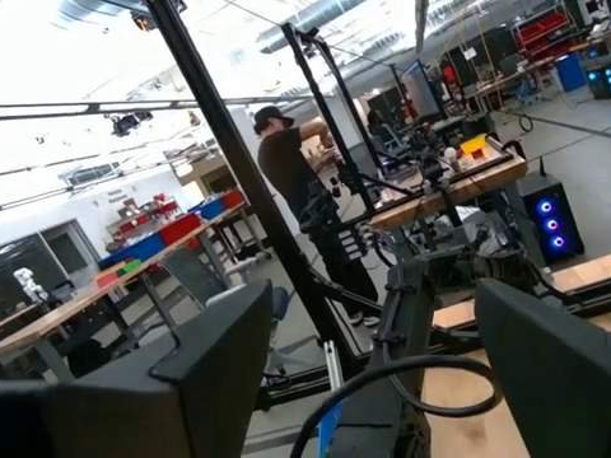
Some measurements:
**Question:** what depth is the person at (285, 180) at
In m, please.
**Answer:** 2.39 m

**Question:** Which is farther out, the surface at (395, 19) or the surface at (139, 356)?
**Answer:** the surface at (395, 19)

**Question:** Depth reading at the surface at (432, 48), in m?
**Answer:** 5.14 m

